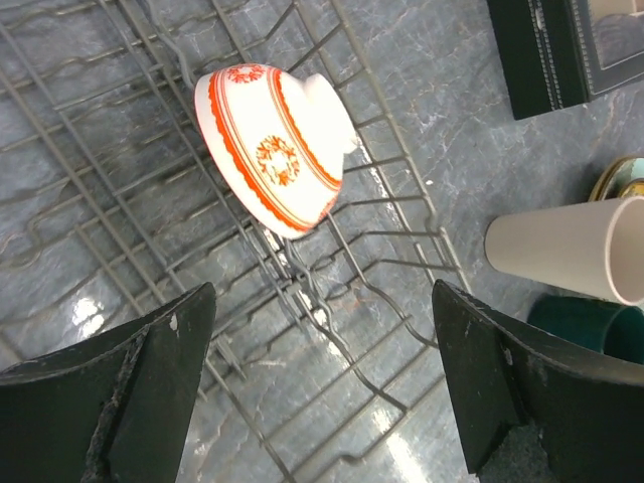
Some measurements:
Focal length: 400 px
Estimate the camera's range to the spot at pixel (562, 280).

13.4in

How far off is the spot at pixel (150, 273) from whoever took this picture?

10.6in

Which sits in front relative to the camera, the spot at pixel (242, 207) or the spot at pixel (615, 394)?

the spot at pixel (615, 394)

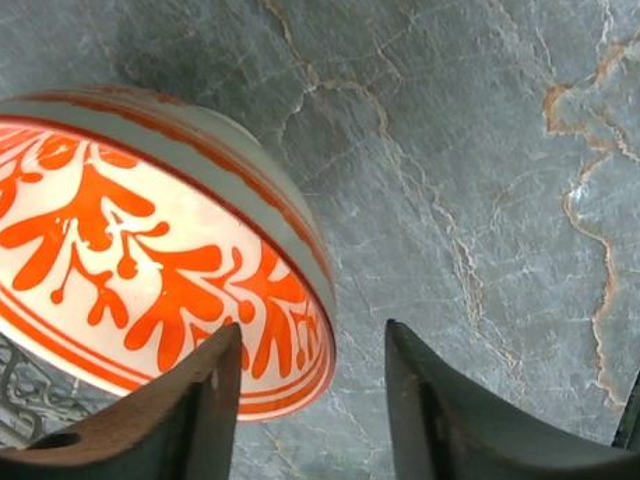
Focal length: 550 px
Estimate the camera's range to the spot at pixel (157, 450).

2.8in

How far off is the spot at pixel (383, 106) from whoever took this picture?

5.8in

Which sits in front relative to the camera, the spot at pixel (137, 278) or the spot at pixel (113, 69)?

the spot at pixel (113, 69)

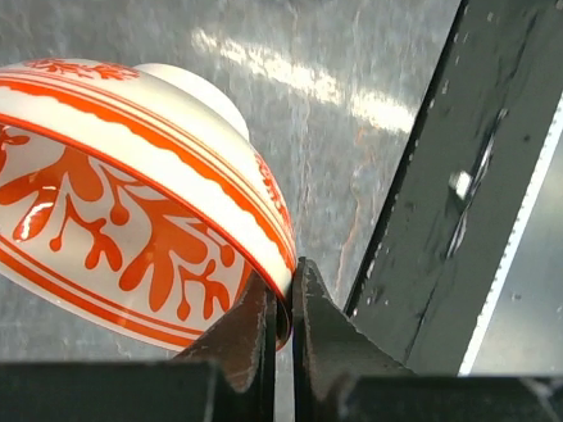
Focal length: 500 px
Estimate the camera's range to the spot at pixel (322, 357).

3.1in

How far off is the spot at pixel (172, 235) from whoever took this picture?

6.9in

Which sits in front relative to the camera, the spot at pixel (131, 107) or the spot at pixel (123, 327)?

the spot at pixel (131, 107)

